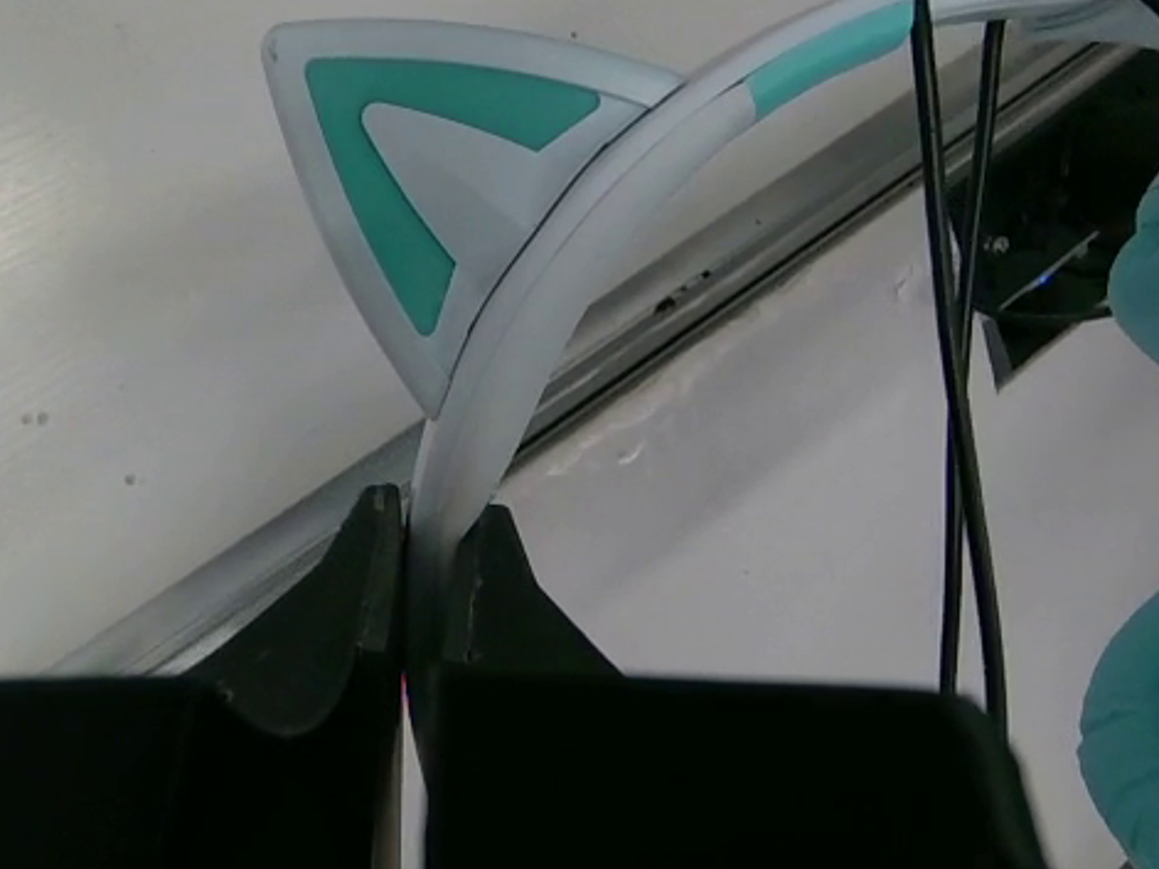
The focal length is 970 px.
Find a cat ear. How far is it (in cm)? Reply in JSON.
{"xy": [439, 139], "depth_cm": 12.2}
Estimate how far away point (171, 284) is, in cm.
36.3
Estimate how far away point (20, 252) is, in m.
0.341
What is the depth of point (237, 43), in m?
0.358
